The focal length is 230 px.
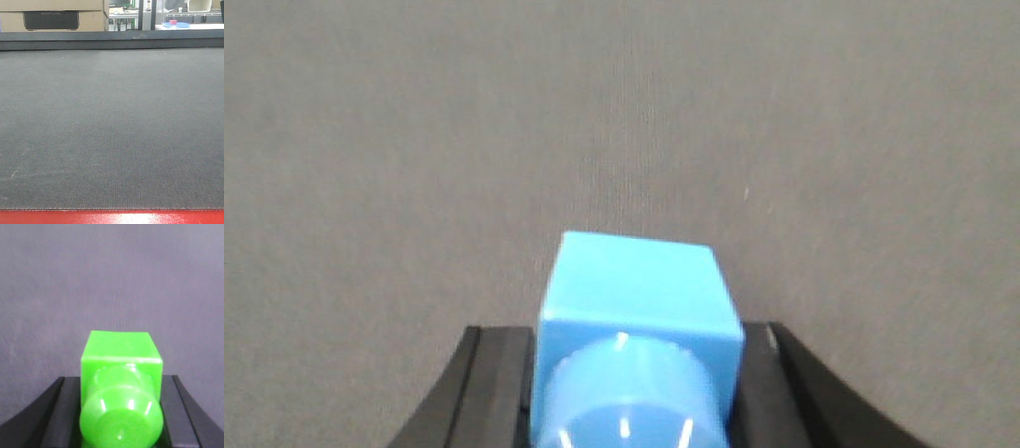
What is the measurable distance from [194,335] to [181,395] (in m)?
0.260

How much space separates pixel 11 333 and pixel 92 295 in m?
0.132

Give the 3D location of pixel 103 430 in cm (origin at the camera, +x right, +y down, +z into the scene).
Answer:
(-0.3, 3.3, 8.3)

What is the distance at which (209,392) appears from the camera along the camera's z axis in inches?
11.30

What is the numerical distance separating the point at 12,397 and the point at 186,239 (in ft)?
1.535

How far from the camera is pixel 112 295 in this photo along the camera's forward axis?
370 mm

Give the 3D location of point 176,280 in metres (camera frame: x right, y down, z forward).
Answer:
(0.118, -0.102, 0.415)

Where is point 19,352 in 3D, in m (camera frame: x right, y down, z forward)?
(-0.115, 0.020, 0.289)

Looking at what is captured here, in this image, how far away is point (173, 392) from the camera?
9.7 centimetres

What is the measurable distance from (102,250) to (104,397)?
1.330 ft

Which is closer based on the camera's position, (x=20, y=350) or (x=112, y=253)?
(x=20, y=350)

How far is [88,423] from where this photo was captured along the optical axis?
8.3 cm

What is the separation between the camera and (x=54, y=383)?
0.105m

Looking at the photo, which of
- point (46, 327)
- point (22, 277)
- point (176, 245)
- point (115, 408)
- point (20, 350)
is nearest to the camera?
point (115, 408)

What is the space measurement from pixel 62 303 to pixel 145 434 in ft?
0.952

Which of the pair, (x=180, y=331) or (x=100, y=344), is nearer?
(x=100, y=344)

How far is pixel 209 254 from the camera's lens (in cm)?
48.8

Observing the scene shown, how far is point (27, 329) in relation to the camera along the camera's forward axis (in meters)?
0.310

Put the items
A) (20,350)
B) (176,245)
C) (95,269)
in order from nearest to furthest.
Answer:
(20,350), (95,269), (176,245)

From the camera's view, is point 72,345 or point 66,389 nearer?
point 66,389

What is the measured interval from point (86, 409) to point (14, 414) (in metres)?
0.193

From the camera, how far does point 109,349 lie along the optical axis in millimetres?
100

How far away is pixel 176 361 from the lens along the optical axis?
1.001 feet
